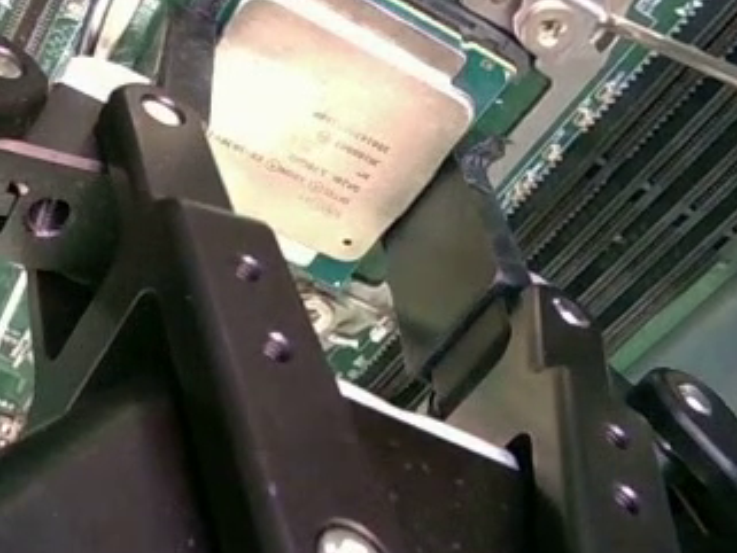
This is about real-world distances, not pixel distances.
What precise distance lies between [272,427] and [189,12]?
89mm

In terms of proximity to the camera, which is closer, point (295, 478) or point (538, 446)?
point (295, 478)

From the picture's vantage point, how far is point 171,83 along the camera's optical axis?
0.382ft

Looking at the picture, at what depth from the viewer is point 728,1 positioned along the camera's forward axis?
147 millimetres

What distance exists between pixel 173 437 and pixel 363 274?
0.11m

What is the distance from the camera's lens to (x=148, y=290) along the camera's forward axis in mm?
84

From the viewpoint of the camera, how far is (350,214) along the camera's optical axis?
0.15m

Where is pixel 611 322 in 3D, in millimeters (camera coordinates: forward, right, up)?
(189, 47, -9)

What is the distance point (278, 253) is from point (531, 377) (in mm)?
37

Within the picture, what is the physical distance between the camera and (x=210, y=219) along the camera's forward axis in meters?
0.09

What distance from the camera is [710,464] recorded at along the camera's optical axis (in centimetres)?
11.4

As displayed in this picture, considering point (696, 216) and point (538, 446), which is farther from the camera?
point (696, 216)

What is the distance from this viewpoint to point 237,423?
0.07 m

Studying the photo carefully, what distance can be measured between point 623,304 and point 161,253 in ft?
0.41

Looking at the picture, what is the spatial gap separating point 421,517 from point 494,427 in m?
0.03

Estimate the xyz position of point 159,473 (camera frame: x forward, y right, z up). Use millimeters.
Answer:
(68, -16, -15)

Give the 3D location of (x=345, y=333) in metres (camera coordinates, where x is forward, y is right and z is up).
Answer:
(0.185, -0.005, -0.011)

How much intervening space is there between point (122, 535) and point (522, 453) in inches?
2.00

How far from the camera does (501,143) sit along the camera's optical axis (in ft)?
0.53

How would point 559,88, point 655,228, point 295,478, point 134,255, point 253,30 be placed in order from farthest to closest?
point 655,228
point 559,88
point 253,30
point 134,255
point 295,478

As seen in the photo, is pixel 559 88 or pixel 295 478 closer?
pixel 295 478

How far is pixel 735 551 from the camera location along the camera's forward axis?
10.9 centimetres

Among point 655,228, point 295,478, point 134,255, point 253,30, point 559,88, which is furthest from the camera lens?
point 655,228
